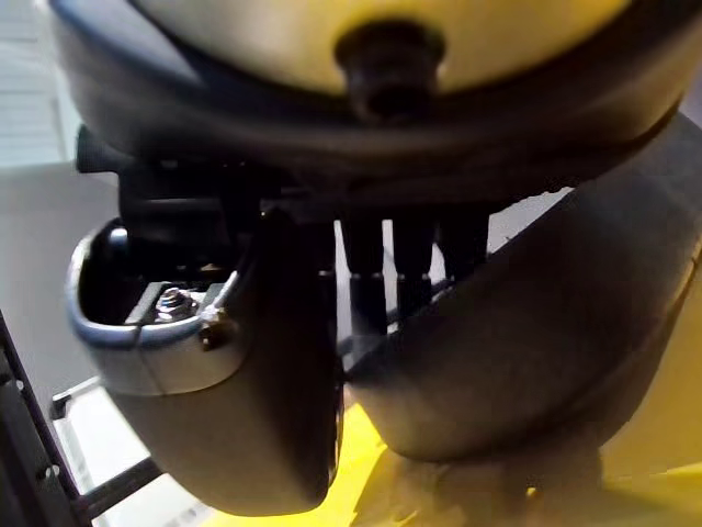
- Estimate the camera's range to the point at (138, 165). A rough figure will do. Tell me briefly.
- 0.06 m or so.
- The point at (178, 44) vs the point at (410, 393), which is nearer the lens? Tell me briefly.
- The point at (178, 44), I think.
- How far is the point at (505, 457) from where the picture was taken? A rough figure will do. Answer in a sentence.
- It's about 0.09 m away.
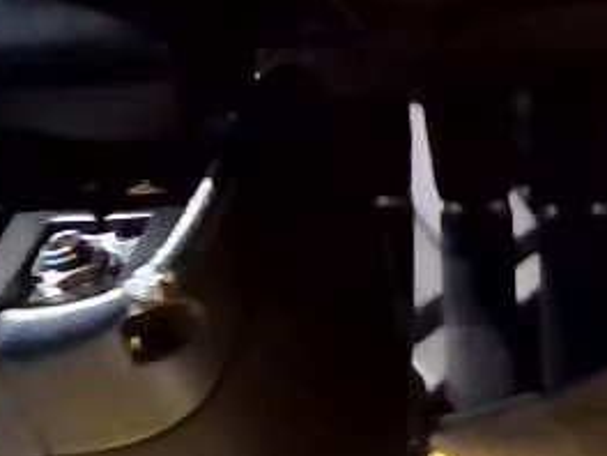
- Estimate the camera's range to the point at (120, 436). A rough figure will do. Tell me briefly.
- 0.06 m or so.
- The point at (389, 38) vs the point at (481, 427), which is nearer the lens? Tell me briefly.
- The point at (389, 38), I think.
- How far is the point at (371, 72) from where the picture was taken? A rough figure will do. Answer in a sentence.
- It's about 0.07 m away.
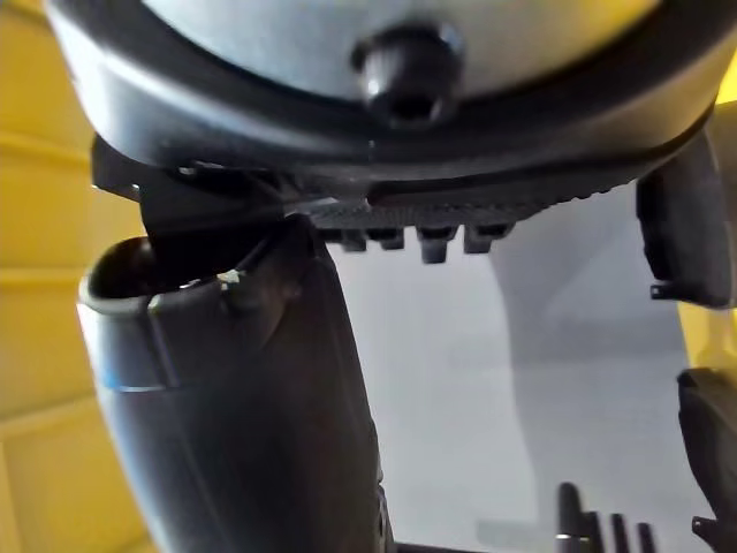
- Estimate the camera's range to the point at (281, 459). A rough figure will do. Tell me briefly.
- 0.06 m or so.
- The point at (385, 219) vs the point at (149, 436), which is nearer the lens? Tell me briefly.
- The point at (149, 436), I think.
- How far is the point at (197, 497) from where the picture was taken? A rough figure will do. Answer in a sentence.
- It's about 0.06 m away.
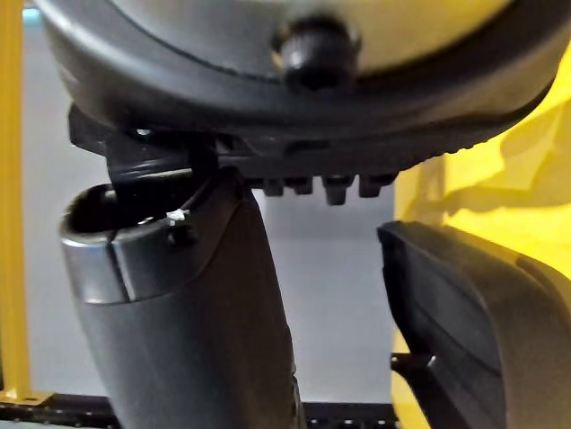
- Estimate the camera's range to the point at (487, 337). A rough figure will do. Tell me briefly.
- 0.11 m or so.
- The point at (466, 129) vs the point at (443, 276), which is nearer the lens? Tell me briefly.
- The point at (466, 129), I think.
- How far is the point at (250, 160) from where the picture was taken? A rough figure will do. Answer in a sentence.
- It's about 0.08 m away.
